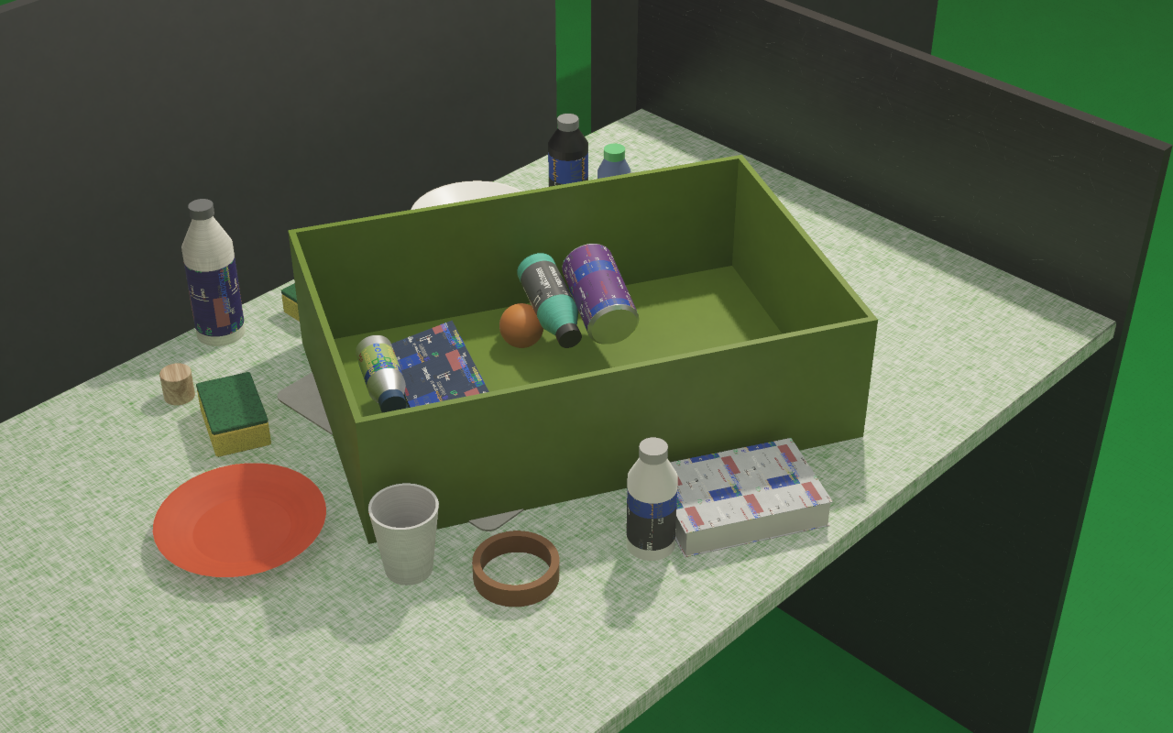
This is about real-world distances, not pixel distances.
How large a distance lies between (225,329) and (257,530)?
0.37m

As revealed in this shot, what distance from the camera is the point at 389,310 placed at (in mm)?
2131

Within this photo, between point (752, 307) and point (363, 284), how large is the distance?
51.1 centimetres

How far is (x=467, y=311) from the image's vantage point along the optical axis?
85.48 inches

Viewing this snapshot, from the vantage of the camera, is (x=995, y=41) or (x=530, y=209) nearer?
(x=530, y=209)

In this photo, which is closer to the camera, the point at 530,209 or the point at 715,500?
the point at 715,500

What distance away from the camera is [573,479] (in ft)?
6.11

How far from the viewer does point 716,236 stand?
2231 millimetres

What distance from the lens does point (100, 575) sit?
5.846 feet

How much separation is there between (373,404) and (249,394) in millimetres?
149

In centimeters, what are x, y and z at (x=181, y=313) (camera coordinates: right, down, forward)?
(-59.0, -7.7, 241.4)

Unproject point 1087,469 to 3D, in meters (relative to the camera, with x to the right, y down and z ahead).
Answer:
(0.698, 0.144, 2.308)

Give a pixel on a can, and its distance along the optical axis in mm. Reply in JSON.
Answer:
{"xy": [600, 294], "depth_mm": 2016}

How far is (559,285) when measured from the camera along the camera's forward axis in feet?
6.79

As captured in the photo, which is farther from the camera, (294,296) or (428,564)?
(294,296)

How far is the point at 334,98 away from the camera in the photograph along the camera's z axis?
2.45 meters

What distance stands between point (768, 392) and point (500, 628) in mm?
416

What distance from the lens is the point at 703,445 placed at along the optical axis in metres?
1.90
